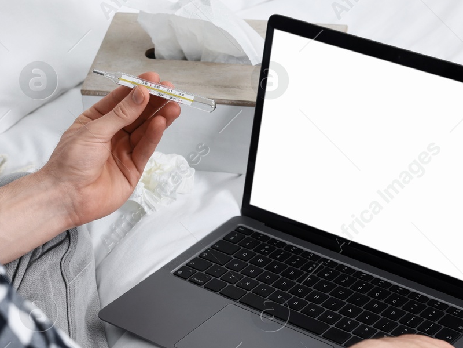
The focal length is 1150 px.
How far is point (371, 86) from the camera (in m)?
1.05
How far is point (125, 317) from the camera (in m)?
1.02
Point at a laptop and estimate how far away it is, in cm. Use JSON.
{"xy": [356, 211], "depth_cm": 107.3}
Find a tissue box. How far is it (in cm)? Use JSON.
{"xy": [194, 77], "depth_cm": 121.6}
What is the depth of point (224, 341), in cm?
99.1
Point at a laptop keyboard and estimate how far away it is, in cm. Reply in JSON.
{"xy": [319, 292], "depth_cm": 103.4}
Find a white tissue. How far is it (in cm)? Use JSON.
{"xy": [194, 28], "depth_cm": 122.4}
